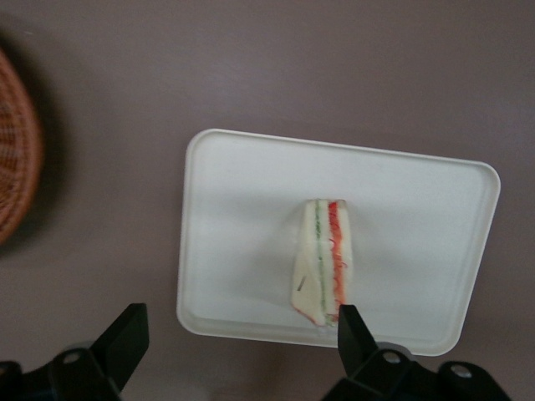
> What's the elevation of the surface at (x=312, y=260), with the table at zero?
5.4 cm
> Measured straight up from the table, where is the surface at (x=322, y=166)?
0.0 cm
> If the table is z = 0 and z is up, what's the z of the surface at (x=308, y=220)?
2.0 cm
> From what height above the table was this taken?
38.9 cm
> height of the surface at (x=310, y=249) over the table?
4.6 cm
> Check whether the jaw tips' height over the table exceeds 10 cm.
yes
